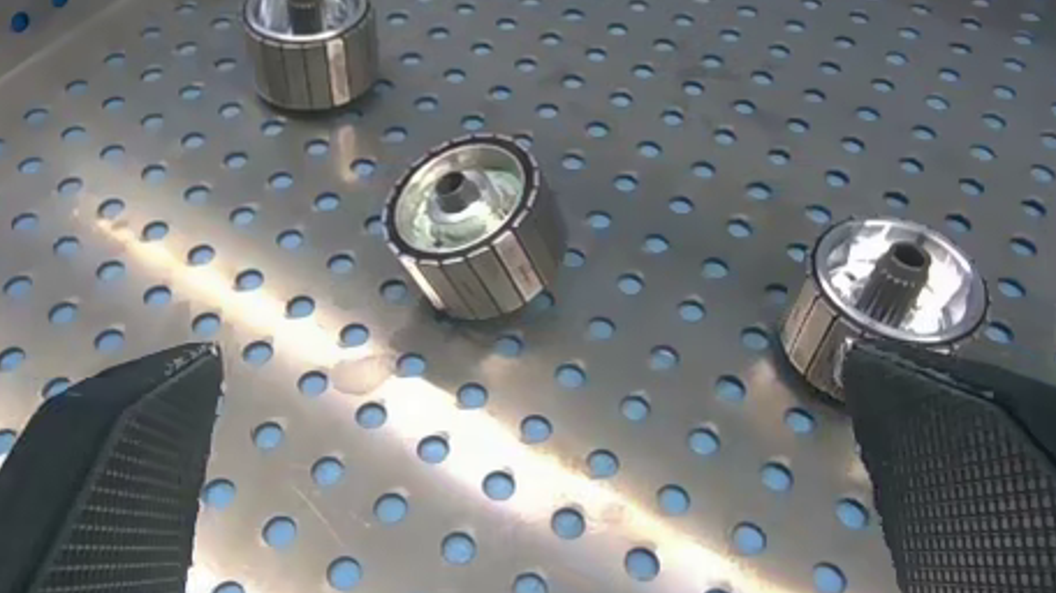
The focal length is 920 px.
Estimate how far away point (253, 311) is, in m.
0.233
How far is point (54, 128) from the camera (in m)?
0.283
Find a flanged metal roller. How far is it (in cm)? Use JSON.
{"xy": [475, 230], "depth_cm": 21.5}
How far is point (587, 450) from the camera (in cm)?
20.5
